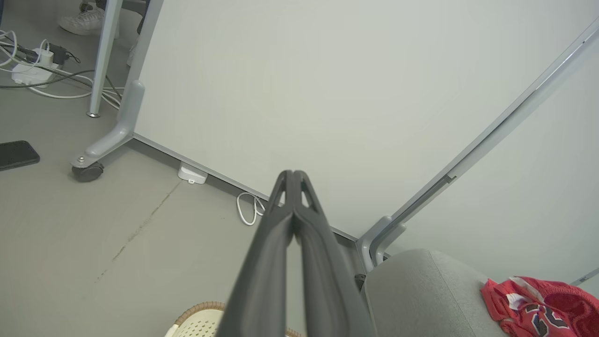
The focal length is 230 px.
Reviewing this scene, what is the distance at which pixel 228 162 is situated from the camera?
771 mm

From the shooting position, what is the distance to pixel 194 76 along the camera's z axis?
636 mm

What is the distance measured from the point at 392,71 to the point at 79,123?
0.997 meters

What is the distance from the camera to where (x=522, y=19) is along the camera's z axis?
56.0cm

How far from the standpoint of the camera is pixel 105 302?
0.429 meters

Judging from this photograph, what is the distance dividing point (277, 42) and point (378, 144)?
1.413 ft

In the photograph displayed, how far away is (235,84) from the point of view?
0.647 meters

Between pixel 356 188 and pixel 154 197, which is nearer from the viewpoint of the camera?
pixel 154 197

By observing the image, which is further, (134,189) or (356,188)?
(356,188)

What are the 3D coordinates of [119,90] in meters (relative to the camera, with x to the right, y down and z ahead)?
(-0.809, -0.320, 0.996)

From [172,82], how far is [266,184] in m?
0.427

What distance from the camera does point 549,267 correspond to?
1.044m

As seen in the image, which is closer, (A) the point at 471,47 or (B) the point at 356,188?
(A) the point at 471,47

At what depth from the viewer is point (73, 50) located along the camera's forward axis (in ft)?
3.329

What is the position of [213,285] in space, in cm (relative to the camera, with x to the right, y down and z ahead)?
(-21.9, 31.5, 57.4)

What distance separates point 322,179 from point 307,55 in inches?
15.74

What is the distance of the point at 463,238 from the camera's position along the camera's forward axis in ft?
3.113
